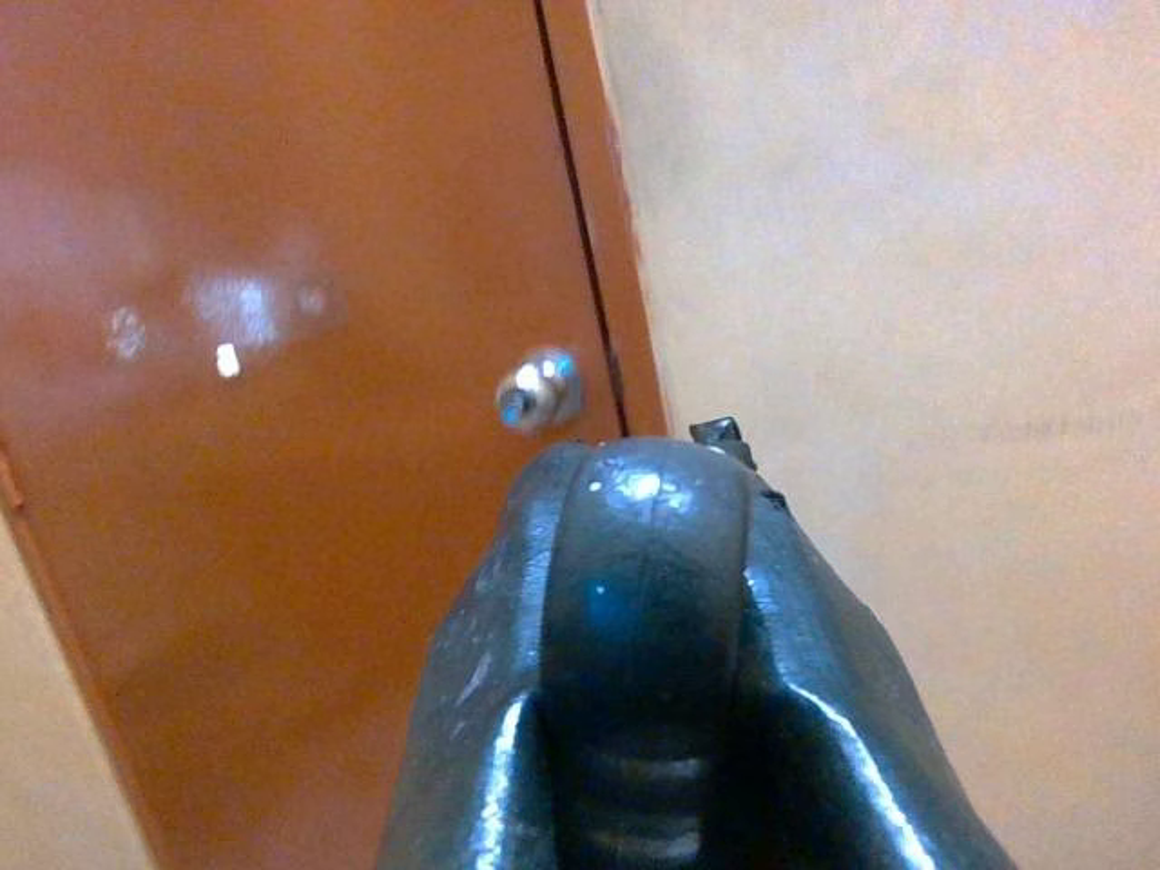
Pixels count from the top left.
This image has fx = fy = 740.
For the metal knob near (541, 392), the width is 68 millimeters.
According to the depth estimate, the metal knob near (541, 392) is 538 millimeters from the camera.
